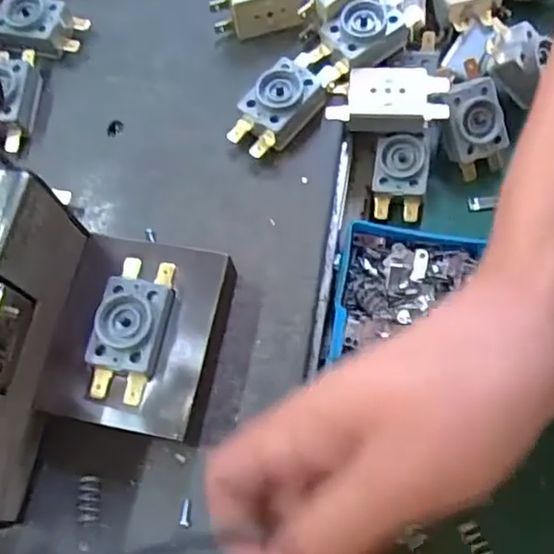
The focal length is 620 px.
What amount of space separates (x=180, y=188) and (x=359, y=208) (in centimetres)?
9.4

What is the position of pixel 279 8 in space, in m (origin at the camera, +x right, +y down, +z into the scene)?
(0.001, -0.141, 0.322)

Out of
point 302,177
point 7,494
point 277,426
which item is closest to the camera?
point 277,426

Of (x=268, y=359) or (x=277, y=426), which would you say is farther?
(x=268, y=359)

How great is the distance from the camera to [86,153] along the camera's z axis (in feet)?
1.060

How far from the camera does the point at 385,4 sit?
314mm

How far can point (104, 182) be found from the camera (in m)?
0.316

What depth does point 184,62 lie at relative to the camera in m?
0.337

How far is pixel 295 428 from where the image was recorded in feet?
0.641

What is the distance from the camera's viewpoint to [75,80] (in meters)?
0.341

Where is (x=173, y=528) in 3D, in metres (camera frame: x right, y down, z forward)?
(-0.042, 0.103, 0.253)

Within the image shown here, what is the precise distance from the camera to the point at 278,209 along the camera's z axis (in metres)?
0.302

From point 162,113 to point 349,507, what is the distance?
232 mm

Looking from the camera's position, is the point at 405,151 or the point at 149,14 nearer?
the point at 405,151

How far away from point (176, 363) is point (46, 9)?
0.217 meters

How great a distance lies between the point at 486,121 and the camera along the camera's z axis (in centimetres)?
31.1

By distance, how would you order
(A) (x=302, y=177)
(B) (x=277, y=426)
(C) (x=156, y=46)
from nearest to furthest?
(B) (x=277, y=426), (A) (x=302, y=177), (C) (x=156, y=46)

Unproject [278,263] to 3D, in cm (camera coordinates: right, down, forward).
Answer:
(0.1, -0.7, 29.2)

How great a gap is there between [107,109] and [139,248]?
0.102m

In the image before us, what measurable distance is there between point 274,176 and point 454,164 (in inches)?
4.02

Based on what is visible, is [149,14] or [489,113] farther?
[149,14]

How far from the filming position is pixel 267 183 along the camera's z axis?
1.005ft
